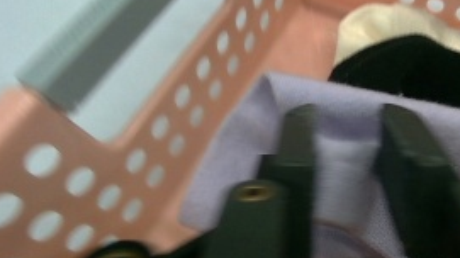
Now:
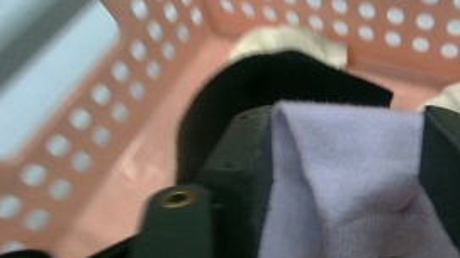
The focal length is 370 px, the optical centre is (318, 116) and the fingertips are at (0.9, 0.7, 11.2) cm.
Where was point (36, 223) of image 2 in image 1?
[132, 213]
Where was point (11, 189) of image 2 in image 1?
[114, 177]
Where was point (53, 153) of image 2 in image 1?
[154, 136]
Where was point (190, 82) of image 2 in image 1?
[280, 58]
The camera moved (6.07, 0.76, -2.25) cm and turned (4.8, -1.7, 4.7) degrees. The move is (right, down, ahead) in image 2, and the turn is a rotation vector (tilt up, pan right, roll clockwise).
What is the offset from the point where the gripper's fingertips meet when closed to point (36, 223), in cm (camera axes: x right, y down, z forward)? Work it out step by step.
Match in image 1: (132, 213)
Lens distortion: small
Without the rotation = (132, 213) rotated by (-4.8, 1.7, -4.7) degrees = (151, 260)
Shift in x = 151 - 36 = 115 px
Pixels from centre = 151 - 318 = -167 px
Depth = (focal length × move right - pixels from centre × move ahead) / shift = (370 × 6.07 - (-167) × (-2.25)) / 115 = (2245.9 - 375.75) / 115 = 1870.15 / 115 = 16.3 cm
Right of the camera ≈ -12.6 cm
Down from the camera ≈ 4.7 cm
Offset = (right, down, depth) - fingertips = (-12.6, 4.7, 16.3) - (0.9, 0.7, 11.2) = (-13.5, 4.0, 5.1) cm
Is that point where the fingertips would close? no
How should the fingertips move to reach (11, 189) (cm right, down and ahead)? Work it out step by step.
Match in image 1: (114, 177)
Lens distortion: small
Without the rotation = (114, 177) rotated by (-4.8, 1.7, -4.7) degrees = (131, 224)
Shift in x = 131 - 11 = 120 px
Pixels from centre = 131 - 318 = -187 px
Depth = (focal length × move right - pixels from centre × move ahead) / shift = (370 × 6.07 - (-187) × (-2.25)) / 120 = (2245.9 - 420.75) / 120 = 1825.15 / 120 = 15.2 cm
Right of the camera ≈ -12.8 cm
Down from the camera ≈ 3.0 cm
Offset = (right, down, depth) - fingertips = (-12.8, 3.0, 15.2) - (0.9, 0.7, 11.2) = (-13.7, 2.3, 4.0) cm
Is that point where the fingertips would close? no
